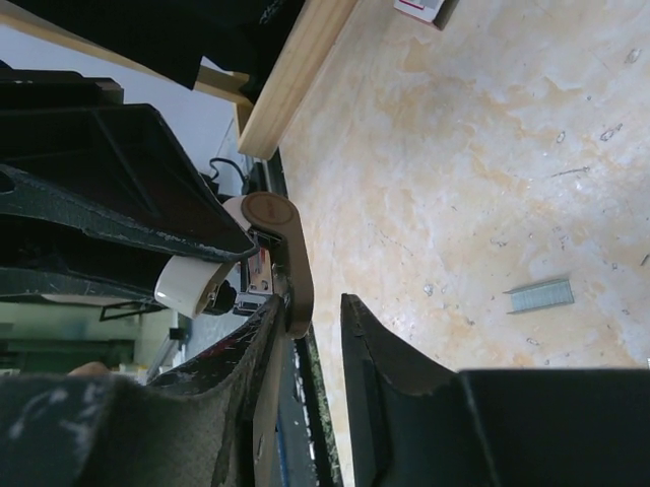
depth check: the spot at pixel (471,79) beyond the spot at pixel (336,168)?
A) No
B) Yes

A

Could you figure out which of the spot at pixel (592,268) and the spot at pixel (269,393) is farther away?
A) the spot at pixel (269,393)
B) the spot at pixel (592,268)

B

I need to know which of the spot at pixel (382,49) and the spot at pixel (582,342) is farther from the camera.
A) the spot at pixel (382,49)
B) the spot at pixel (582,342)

A

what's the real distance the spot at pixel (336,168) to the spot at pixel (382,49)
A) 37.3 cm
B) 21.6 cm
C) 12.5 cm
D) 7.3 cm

C

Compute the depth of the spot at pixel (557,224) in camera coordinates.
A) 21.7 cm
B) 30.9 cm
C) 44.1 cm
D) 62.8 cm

A

